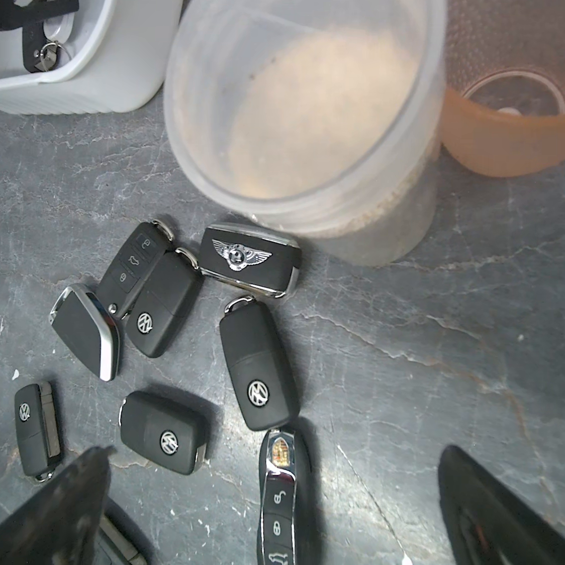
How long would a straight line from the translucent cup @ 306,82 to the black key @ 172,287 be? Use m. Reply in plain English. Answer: approx 0.157 m
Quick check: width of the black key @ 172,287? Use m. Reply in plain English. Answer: 0.035 m
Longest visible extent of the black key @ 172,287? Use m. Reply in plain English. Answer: Around 0.068 m, longest side.
